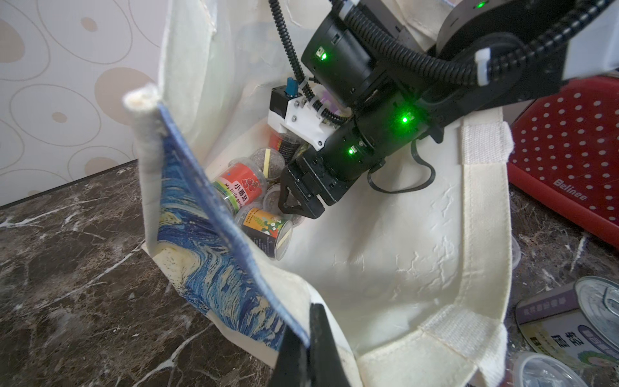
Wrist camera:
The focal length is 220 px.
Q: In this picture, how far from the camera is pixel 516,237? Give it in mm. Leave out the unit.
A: 366
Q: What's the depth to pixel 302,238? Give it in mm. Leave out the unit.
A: 321
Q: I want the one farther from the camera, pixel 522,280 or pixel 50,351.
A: pixel 522,280
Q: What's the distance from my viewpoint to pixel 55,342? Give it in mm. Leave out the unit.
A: 261
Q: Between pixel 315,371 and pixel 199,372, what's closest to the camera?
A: pixel 315,371
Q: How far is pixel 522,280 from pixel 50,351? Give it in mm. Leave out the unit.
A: 630
